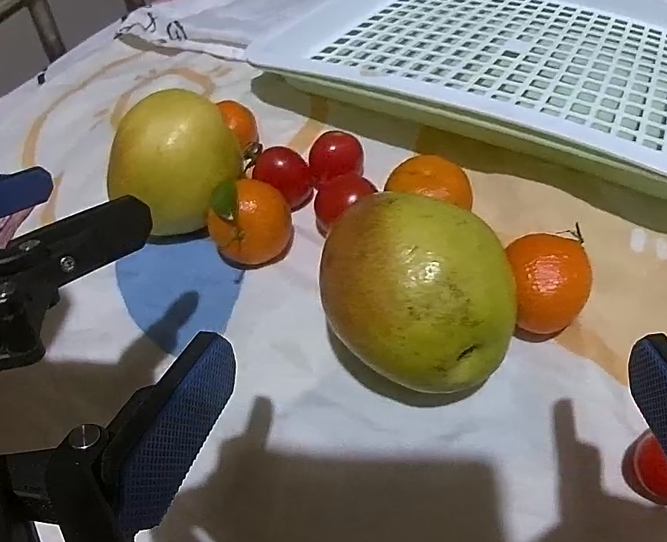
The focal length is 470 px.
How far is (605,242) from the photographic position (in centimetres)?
19.1

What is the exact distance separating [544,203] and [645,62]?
16.3 cm

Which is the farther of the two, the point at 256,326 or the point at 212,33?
the point at 212,33

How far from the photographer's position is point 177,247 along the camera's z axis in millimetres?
241

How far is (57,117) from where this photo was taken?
34.7 centimetres

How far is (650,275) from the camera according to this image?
0.176 m

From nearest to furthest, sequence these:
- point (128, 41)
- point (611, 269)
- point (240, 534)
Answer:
point (240, 534) < point (611, 269) < point (128, 41)

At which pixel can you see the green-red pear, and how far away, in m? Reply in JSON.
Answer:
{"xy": [421, 289], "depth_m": 0.130}

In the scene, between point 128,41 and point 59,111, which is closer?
point 59,111

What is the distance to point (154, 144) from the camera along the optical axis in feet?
0.659

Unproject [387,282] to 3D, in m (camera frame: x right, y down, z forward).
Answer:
(0.015, 0.003, 0.133)

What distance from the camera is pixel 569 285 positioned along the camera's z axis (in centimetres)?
15.6

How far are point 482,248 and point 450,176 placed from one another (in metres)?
0.070

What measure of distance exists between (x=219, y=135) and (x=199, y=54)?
21.8 cm

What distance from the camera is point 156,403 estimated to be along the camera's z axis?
0.285 ft

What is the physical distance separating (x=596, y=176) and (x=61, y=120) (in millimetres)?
405

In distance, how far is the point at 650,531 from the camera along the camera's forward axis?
0.384ft

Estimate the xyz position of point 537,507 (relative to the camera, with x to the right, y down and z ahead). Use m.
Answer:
(0.064, 0.083, 0.135)
